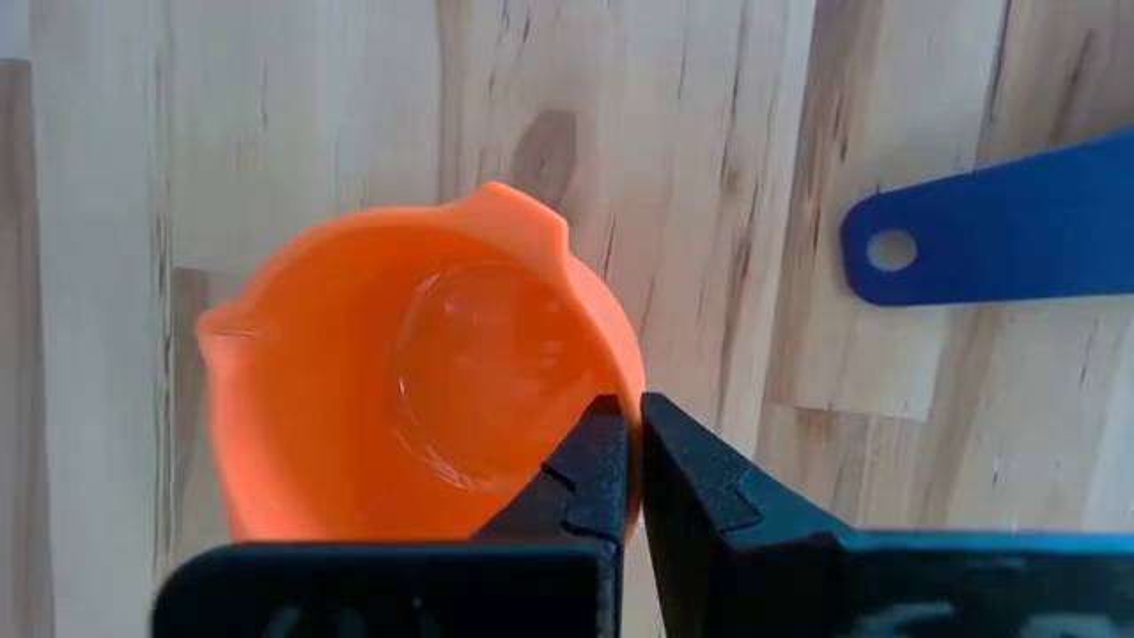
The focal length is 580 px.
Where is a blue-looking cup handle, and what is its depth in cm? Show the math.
Location: (1001, 231)
Edges: (985, 169), (994, 302)
Size in pixels = √((994 − 985)² + (302 − 169)²) = 133 px
Physical size ≈ 3.1 cm
Depth = focal length × physical size ÷ size in pixels = 580 × 3.1 ÷ 133 = 13.5 cm
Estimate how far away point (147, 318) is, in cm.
17.4
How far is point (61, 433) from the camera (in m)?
0.183
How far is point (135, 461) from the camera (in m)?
0.182
